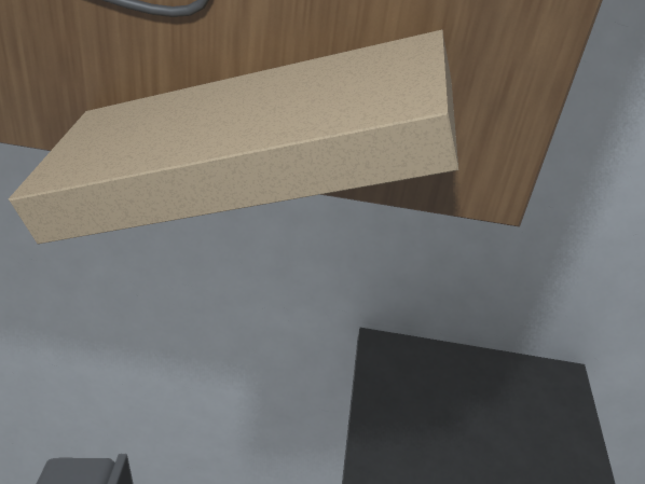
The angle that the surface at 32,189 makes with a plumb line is 1°.
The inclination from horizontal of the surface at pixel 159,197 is 0°.
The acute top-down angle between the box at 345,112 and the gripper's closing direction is 15°.
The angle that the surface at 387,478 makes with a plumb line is 0°.
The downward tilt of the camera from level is 53°.
